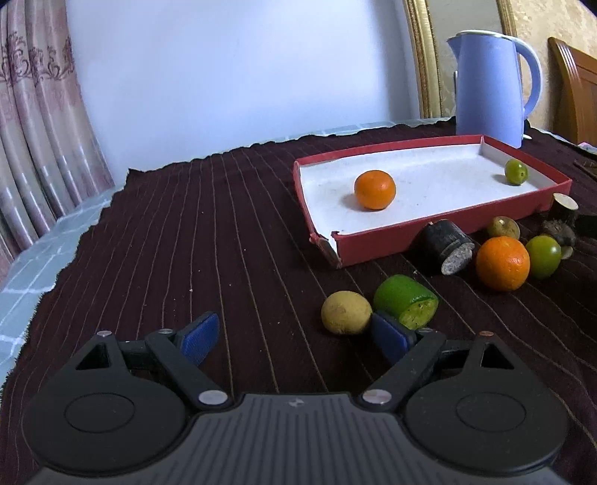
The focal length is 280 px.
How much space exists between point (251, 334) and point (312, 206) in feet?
0.554

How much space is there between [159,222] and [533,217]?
1.516 ft

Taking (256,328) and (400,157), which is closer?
(256,328)

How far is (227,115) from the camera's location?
0.849 m

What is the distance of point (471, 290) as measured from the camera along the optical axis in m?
0.167

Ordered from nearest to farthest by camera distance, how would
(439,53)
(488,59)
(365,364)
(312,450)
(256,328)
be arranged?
1. (312,450)
2. (365,364)
3. (256,328)
4. (488,59)
5. (439,53)

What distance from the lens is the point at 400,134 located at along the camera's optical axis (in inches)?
19.85

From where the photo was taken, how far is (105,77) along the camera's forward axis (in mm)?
734

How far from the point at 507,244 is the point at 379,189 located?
13.6 cm

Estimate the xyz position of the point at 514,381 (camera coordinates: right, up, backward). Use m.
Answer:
(0.060, -0.037, -0.052)

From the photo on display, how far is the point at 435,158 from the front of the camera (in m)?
0.357

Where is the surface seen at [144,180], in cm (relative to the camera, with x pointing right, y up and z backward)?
(-36.2, 16.3, -58.5)

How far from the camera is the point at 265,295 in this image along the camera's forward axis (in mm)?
205

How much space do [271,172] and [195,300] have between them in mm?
275

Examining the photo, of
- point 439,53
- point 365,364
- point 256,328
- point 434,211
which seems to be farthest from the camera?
point 439,53

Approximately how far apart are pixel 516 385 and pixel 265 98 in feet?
3.092

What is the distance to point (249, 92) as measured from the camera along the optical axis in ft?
2.641

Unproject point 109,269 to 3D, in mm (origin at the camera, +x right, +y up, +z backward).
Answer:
(-223, -25, -279)

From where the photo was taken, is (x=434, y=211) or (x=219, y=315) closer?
(x=219, y=315)

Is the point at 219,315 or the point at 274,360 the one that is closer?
the point at 274,360

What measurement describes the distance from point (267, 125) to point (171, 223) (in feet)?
2.134

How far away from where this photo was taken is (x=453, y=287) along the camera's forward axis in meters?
0.173

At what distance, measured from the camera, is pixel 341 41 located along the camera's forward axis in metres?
0.693
